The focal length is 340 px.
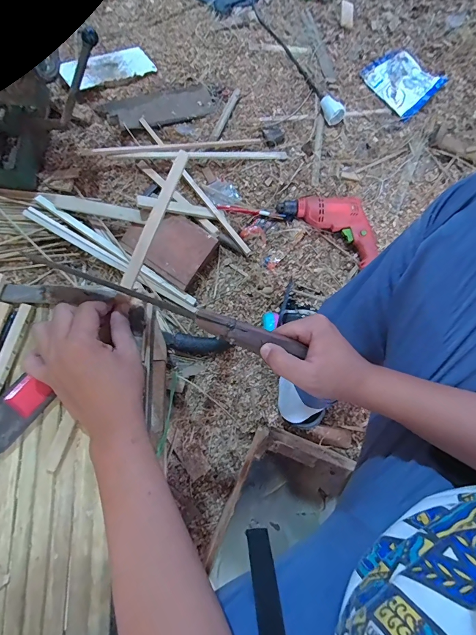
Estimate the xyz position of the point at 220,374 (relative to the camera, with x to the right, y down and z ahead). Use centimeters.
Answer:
(-3.8, 12.3, 73.4)

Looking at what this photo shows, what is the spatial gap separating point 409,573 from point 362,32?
1.191 meters

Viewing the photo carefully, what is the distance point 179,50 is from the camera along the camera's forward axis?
2.921 ft

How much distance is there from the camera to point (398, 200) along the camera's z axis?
816 mm

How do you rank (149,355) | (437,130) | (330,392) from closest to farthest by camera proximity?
(330,392)
(149,355)
(437,130)

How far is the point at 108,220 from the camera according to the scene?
754 mm

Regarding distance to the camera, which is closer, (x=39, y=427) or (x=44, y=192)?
(x=39, y=427)

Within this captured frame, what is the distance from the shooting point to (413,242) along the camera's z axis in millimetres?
433

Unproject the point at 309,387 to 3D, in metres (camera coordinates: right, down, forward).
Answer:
(0.069, 0.067, 0.327)

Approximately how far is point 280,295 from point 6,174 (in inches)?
24.26

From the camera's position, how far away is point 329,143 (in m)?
0.847

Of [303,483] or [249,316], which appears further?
[249,316]

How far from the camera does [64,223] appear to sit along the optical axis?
721 millimetres

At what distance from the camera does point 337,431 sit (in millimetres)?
704

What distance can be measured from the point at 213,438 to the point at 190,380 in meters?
0.129

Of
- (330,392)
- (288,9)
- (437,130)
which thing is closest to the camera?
(330,392)

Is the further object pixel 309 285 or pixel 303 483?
pixel 309 285

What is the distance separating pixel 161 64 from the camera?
0.872 m

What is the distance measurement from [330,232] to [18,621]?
0.801 m

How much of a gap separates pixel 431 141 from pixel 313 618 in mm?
976

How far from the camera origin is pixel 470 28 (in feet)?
2.805

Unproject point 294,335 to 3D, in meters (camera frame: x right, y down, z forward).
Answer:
(0.058, 0.018, 0.348)

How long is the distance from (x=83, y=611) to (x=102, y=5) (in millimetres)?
1259
